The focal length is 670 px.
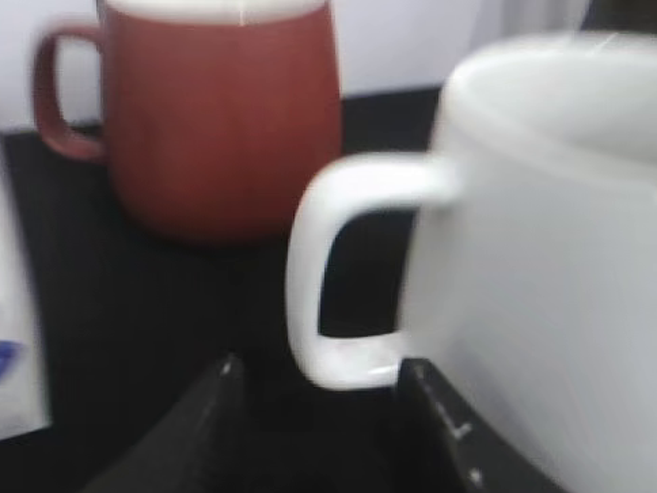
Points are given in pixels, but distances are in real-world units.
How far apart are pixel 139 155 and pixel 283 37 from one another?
6.5 centimetres

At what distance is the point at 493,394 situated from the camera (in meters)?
0.141

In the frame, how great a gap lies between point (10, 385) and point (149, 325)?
0.050 meters

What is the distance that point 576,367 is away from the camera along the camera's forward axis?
0.418 ft

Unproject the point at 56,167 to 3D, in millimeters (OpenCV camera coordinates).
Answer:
(-121, -35, 292)

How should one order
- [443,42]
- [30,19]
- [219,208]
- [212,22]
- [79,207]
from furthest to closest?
[443,42] > [30,19] > [79,207] > [219,208] > [212,22]

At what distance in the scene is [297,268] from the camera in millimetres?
143

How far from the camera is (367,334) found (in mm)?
207

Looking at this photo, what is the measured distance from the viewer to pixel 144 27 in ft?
0.677

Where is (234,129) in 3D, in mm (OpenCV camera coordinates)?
(-31, -39, 219)

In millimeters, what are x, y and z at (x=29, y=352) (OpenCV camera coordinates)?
(-73, 26, 163)

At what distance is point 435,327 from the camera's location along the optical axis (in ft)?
0.488

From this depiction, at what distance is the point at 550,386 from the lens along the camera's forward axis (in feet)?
0.432

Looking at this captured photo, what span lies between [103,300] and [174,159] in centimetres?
5.2

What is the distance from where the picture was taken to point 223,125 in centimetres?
21.7

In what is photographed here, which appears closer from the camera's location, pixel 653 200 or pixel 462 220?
pixel 653 200

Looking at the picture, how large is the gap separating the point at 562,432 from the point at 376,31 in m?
0.277

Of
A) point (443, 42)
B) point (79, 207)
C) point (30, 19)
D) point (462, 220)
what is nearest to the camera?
point (462, 220)

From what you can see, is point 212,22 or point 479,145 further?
point 212,22

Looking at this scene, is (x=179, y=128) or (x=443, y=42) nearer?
(x=179, y=128)

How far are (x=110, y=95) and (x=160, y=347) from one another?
0.093m

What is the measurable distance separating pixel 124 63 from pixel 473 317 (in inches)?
5.74

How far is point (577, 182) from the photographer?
0.377 ft
